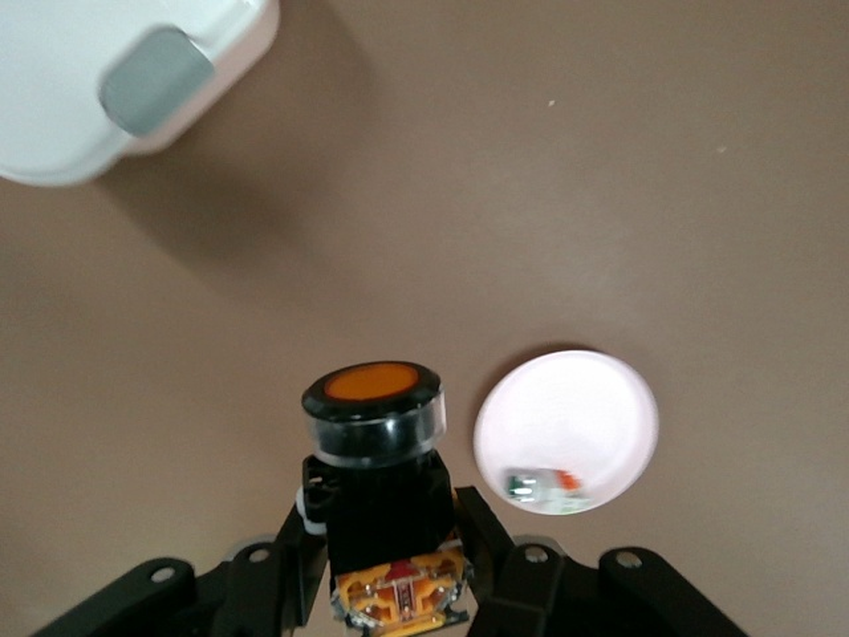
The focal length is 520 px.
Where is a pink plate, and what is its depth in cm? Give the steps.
Position in the image: (583, 406)
Endpoints: (474, 433), (658, 433)
Apparent span = 658 - 474 = 184 px
True span ~ 19.3 cm
Depth = focal length * true span / apparent span = 520 * 19.3 / 184 = 54.5 cm
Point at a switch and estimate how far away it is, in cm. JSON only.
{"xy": [376, 425], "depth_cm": 11.7}
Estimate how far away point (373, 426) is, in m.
0.117
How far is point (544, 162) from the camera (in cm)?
47.0
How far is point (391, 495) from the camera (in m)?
0.125
